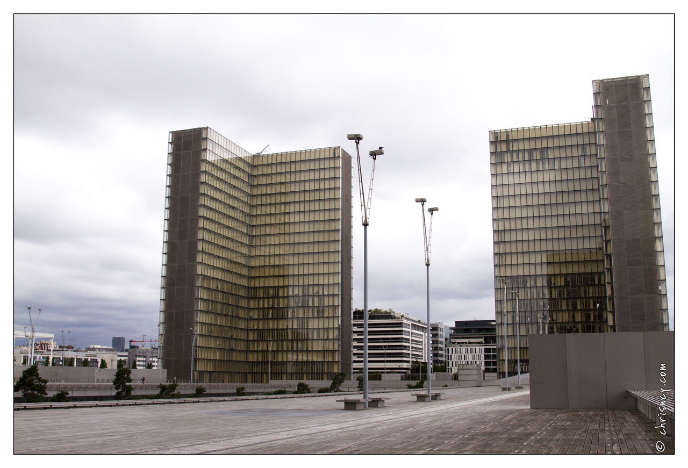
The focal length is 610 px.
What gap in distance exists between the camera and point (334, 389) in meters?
64.9

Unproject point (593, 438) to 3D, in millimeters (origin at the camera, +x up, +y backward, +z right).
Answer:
(-5289, -15688, 6451)

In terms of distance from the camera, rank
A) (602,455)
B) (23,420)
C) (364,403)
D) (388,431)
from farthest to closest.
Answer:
(364,403) > (23,420) > (388,431) > (602,455)

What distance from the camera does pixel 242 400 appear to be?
42.2m

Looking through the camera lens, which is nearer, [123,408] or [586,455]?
[586,455]

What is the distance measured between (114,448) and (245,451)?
3.10 m

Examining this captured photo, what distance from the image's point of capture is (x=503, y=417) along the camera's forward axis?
2294cm

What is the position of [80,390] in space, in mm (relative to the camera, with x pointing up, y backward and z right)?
(-13375, -51625, -22421)

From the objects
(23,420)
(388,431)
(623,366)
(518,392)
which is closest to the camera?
(388,431)

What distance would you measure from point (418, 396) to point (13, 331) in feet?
99.1

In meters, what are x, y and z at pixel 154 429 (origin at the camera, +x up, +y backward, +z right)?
(-6.11, -18.97, -5.93)

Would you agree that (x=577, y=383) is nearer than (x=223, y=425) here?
No

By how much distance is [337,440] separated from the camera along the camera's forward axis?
15.6 m

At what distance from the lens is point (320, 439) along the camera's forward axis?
1582 centimetres

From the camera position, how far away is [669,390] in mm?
16453

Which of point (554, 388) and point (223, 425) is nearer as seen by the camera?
point (223, 425)

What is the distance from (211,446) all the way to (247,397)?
32.4 m

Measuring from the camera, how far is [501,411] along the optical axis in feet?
87.2

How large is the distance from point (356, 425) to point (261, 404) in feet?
57.7

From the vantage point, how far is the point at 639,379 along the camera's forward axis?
83.9 ft

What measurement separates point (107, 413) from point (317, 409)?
32.4 feet

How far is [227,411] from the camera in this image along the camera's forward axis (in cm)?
2905

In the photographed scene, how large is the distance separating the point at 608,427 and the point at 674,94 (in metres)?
9.73
